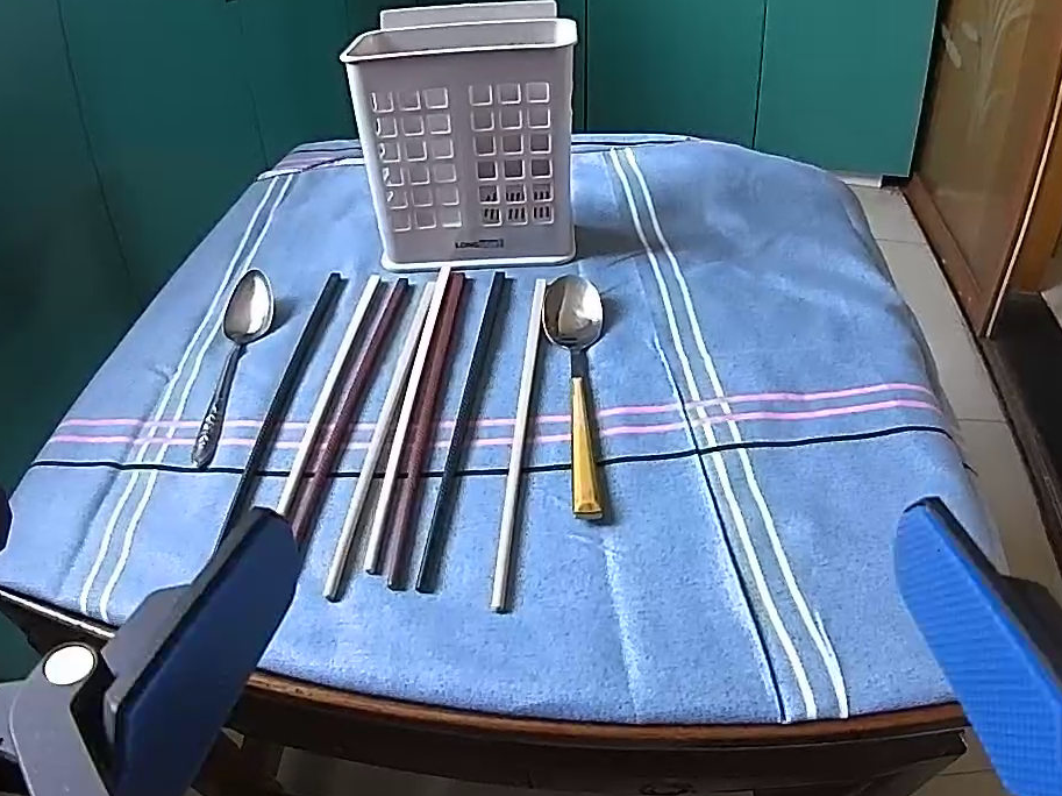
Hit the blue striped cloth at (774, 414) sideways toward the nearest side edge of the frame. Which way is that, right or left? right
With 12 o'clock as straight ahead, which is closer to the direction of the blue striped cloth at (774, 414) for a viewer in front of the camera looking back at it: 3 o'clock or 9 o'clock? 9 o'clock
